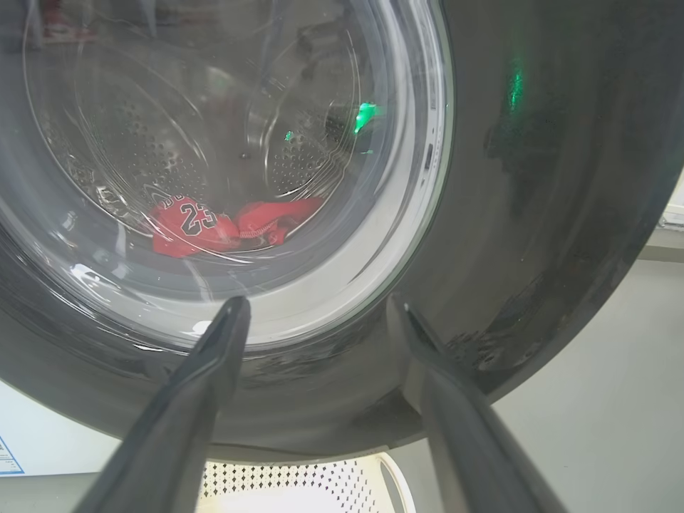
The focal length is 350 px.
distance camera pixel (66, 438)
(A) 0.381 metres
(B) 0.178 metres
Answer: (A)
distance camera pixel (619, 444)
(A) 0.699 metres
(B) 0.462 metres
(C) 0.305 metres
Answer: (A)
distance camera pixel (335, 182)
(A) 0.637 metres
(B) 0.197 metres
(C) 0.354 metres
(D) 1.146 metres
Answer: (C)
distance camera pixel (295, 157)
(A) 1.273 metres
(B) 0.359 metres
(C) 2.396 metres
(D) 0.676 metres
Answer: (B)
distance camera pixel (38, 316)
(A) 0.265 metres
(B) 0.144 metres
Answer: (A)
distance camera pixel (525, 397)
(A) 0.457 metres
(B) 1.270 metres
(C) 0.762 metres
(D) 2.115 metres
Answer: (C)
